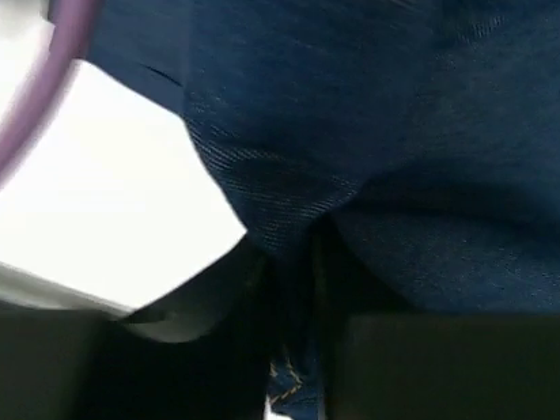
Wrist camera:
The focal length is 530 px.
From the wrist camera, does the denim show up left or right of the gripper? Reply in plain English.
Going by the photo, right.

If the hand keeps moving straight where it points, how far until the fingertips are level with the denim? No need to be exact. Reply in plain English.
Estimated 0.08 meters.

